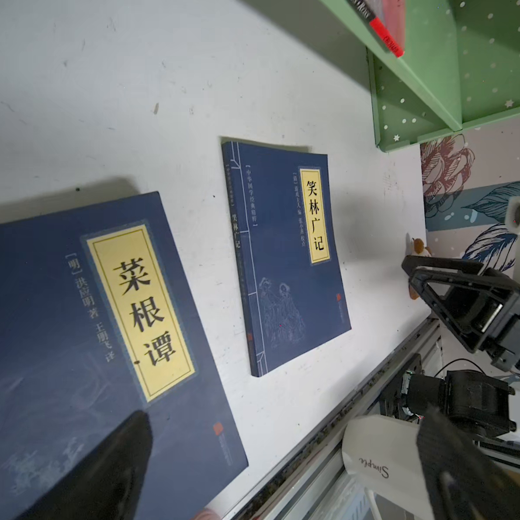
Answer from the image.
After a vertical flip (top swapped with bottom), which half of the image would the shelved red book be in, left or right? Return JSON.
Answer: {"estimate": "right"}
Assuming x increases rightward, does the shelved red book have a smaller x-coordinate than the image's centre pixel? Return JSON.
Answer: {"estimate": "no"}
